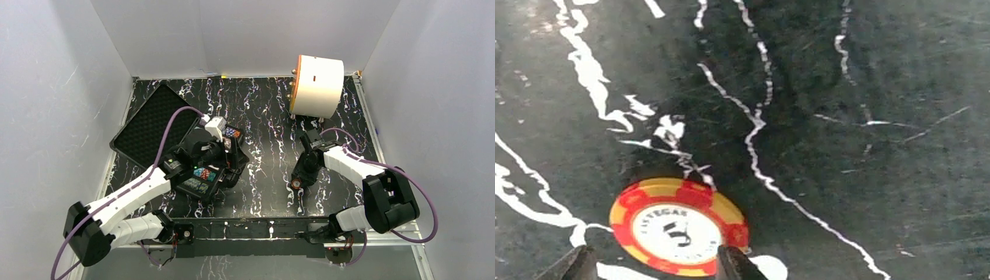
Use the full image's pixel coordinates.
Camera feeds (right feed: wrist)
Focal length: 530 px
the red chip @ (677,227) farther than the bench @ (919,78) by (centimeters): 3.2
camera proximity pixel (975,73) vs pixel (579,119): pixel (975,73)
depth to pixel (523,182) (centimeters): 14.8
lens-to-pixel (777,81) distance (centimeters): 11.6
pixel (774,15)-pixel (917,207) closer to camera: pixel (774,15)
line length the red chip @ (677,227) to the bench @ (919,78) (centimeters): 7.1
